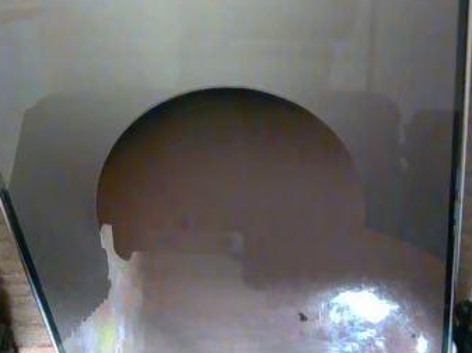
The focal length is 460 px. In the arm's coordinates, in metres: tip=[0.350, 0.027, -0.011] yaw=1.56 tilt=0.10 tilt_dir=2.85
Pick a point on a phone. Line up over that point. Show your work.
Phone: at (207, 58)
Where the gripper would land: (236, 325)
Offset right in the image: about -0.005 m
Offset up in the image: about 0.056 m
Image right, in the arm's axes = (cos(yaw), sin(yaw)) = (cos(1.56), sin(1.56)) = (0.011, 1.000)
Image up, in the arm's axes = (-sin(yaw), cos(yaw)) = (-1.000, 0.011)
Move = offset right * image right + offset up * image up = -0.005 * (0.011, 1.000) + 0.056 * (-1.000, 0.011) = (-0.056, -0.004) m
Target = tip + move = (0.350, 0.027) + (-0.056, -0.004) = (0.294, 0.023) m
Distance to move = sqrt((-0.056)^2 + (-0.004)^2) = 0.056 m
Lined up before the move (within 0.02 m)? 0.056 >= 0.02, so no
